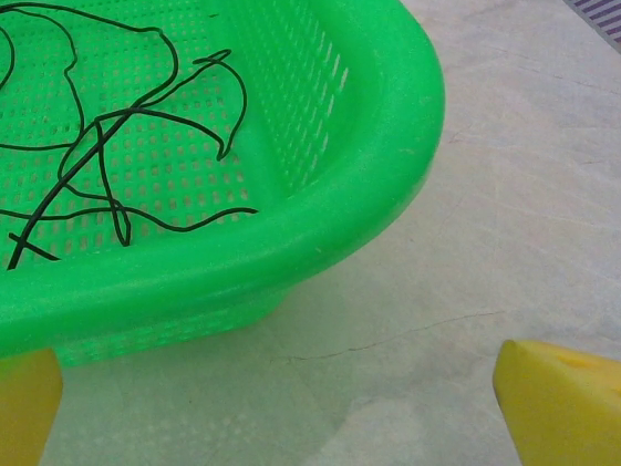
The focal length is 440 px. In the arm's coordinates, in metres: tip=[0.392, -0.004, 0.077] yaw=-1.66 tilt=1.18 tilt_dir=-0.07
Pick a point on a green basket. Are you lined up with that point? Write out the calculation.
Green basket: pixel (385, 101)
Spot straight below the gripper: (283, 440)
Offset right in the image ≈ 0.028 m
Offset up in the image ≈ 0.051 m
Image right, in the arm's axes = (cos(yaw), sin(yaw)) = (cos(-1.66), sin(-1.66)) = (-0.089, -0.996)
Image up, in the arm's axes = (-sin(yaw), cos(yaw)) = (0.996, -0.089)
Move = offset right * image right + offset up * image up = 0.028 * (-0.089, -0.996) + 0.051 * (0.996, -0.089) = (0.048, -0.032) m
Goal = tip + move = (0.392, -0.004) + (0.048, -0.032) = (0.440, -0.036) m
Distance to move = sqrt(0.048^2 + (-0.032)^2) = 0.058 m
Lined up (within 0.02 m)? 0.058 >= 0.02, so no
